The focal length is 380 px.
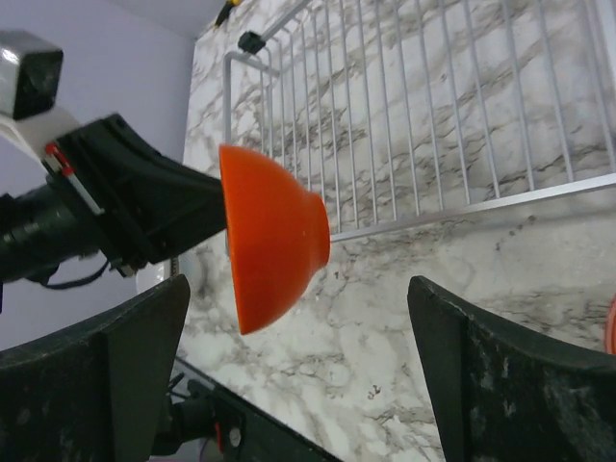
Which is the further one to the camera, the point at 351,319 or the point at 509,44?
the point at 351,319

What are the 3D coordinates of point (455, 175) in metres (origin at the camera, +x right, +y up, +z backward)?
(0.137, 0.055, -0.355)

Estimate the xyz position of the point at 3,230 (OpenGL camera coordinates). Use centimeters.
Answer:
(-20.8, 0.2, -25.1)

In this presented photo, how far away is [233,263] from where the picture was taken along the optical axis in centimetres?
17.6

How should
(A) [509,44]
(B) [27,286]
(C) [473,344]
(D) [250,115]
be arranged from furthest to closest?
(B) [27,286]
(D) [250,115]
(A) [509,44]
(C) [473,344]

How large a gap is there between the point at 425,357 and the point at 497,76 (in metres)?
0.30

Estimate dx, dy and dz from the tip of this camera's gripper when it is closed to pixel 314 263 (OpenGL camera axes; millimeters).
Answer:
(8, 3, -60)

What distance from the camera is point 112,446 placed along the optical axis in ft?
0.30

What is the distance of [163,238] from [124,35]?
0.77 meters

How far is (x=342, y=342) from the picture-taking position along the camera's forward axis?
17.54 inches

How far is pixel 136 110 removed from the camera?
838 mm

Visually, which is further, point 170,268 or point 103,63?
point 103,63

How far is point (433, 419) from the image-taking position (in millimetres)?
350

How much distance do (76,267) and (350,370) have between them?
625 mm

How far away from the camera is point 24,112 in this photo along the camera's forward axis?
22.0 cm

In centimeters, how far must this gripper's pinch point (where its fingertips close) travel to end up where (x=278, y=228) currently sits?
4.4

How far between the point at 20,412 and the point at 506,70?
1.263 ft

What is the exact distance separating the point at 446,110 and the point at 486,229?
0.13m

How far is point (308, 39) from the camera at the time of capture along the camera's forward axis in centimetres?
54.8

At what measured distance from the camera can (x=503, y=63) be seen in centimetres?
33.0

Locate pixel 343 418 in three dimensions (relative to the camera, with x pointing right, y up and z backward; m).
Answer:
(0.037, -0.213, -0.434)

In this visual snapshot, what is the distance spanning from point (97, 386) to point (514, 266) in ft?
1.02

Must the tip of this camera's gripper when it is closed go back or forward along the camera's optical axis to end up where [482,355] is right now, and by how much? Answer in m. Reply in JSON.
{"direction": "back", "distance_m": 0.067}

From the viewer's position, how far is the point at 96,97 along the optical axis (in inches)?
31.00

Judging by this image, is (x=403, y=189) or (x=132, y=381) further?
(x=403, y=189)

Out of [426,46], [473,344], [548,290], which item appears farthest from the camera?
[426,46]

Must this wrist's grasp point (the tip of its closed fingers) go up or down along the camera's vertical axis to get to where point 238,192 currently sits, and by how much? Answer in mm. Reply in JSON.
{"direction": "up", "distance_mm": 39}
